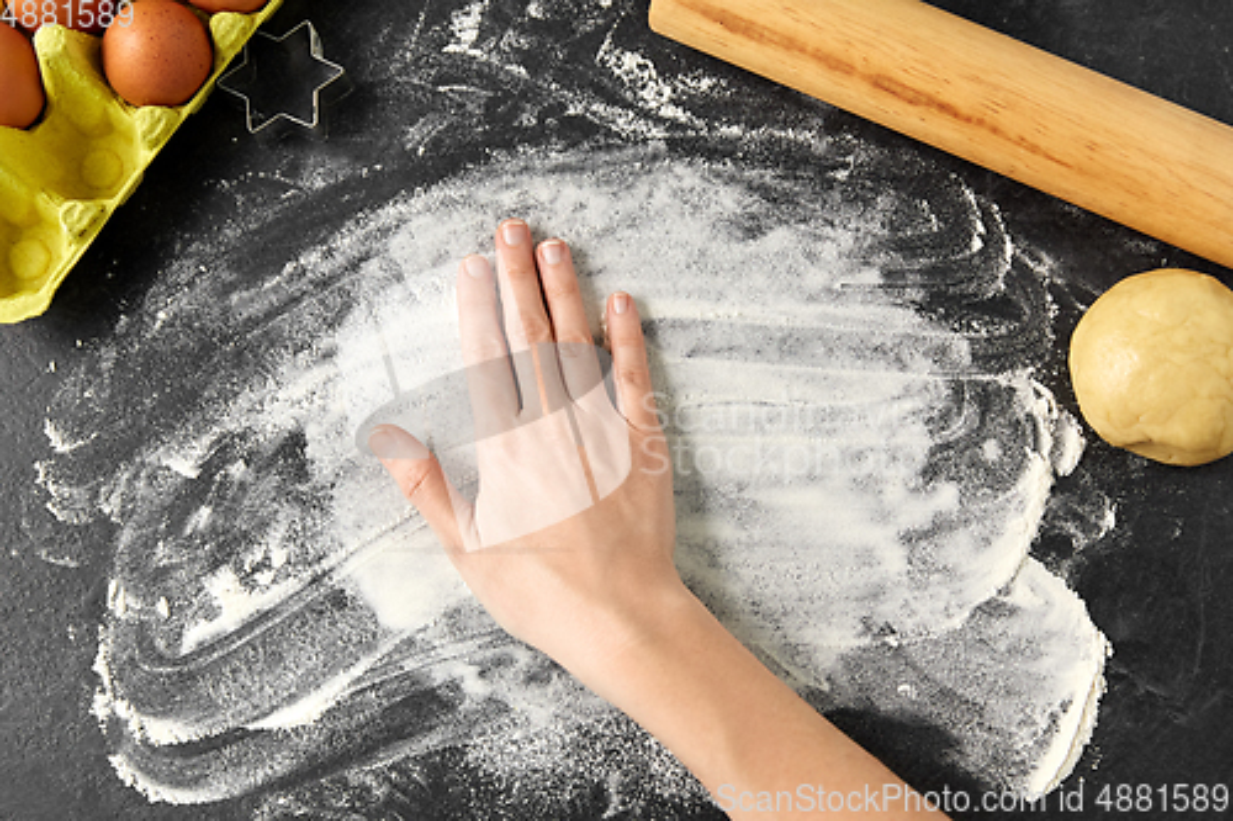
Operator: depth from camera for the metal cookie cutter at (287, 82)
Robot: Around 0.331 metres.
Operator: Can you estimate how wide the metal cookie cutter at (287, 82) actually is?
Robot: Around 0.050 metres.
